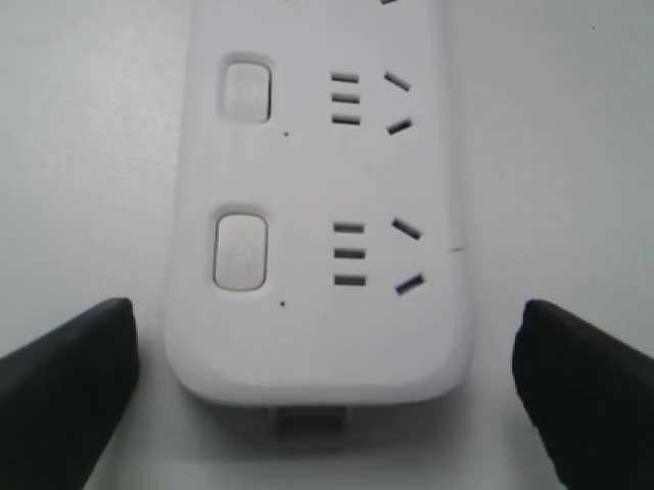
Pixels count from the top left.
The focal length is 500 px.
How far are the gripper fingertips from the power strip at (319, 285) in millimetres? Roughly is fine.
Approximately 19 mm.
